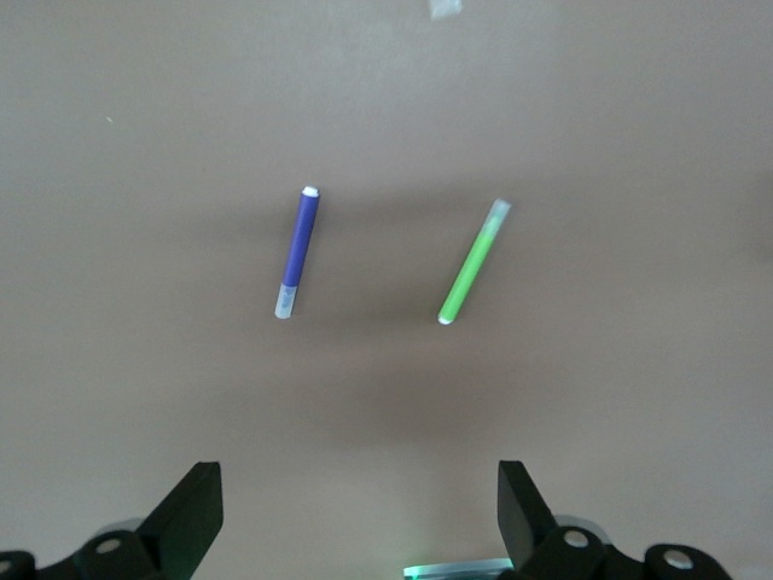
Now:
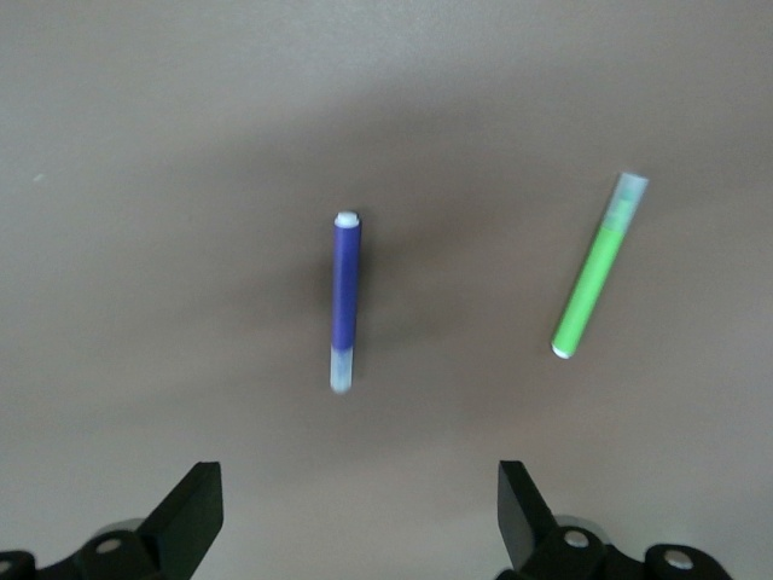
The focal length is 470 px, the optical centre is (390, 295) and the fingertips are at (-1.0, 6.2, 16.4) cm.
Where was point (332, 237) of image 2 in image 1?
[298, 201]
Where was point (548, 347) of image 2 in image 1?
[437, 314]
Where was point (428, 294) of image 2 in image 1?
[357, 258]
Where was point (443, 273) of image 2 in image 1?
[370, 245]
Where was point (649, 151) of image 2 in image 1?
[515, 187]
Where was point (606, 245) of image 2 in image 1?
[480, 246]
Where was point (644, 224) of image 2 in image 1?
[508, 236]
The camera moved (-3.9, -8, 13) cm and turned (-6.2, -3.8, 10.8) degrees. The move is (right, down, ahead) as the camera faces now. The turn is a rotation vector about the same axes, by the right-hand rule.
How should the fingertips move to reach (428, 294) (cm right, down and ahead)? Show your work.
In image 1: (357, 258)
Lens distortion: small
With the camera's turn undone = (357, 258) rotated by (6.2, 3.8, -10.8) degrees = (377, 211)
Parallax in y = 211 - 294 = -83 px
Pixels from centre = 211 - 295 = -84 px
Depth = (focal length · move down - pixels from centre · move ahead) / parallax = (470 · (-8) - (-84) · 13) / (-83) = (-3760 - (-1092)) / (-83) = -2668 / (-83) = 32.1 cm
Right of the camera = (x - centre x) · depth / focal length = (428 - 390) · 32.1 / 470 = 2.6 cm
Down from the camera = (y - centre y) · depth / focal length = (294 - 295) · 32.1 / 470 = -0.1 cm
Offset = (right, down, depth) - fingertips = (2.6, -0.1, 32.1) - (-1.0, 6.2, 16.4) = (3.6, -6.3, 15.7) cm
Between the fingers? no
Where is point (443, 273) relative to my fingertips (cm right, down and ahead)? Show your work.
In image 1: (370, 245)
Lens distortion: small
With the camera's turn undone = (370, 245) rotated by (6.2, 3.8, -10.8) degrees = (387, 195)
Parallax in y = 195 - 273 = -78 px
Pixels from centre = 195 - 295 = -100 px
Depth = (focal length · move down - pixels from centre · move ahead) / parallax = (470 · (-8) - (-100) · 13) / (-78) = (-3760 - (-1300)) / (-78) = -2460 / (-78) = 31.5 cm
Right of the camera = (x - centre x) · depth / focal length = (443 - 390) · 31.5 / 470 = 3.6 cm
Down from the camera = (y - centre y) · depth / focal length = (273 - 295) · 31.5 / 470 = -1.5 cm
Offset = (right, down, depth) - fingertips = (3.6, -1.5, 31.5) - (-1.0, 6.2, 16.4) = (4.6, -7.7, 15.1) cm
Between the fingers? no
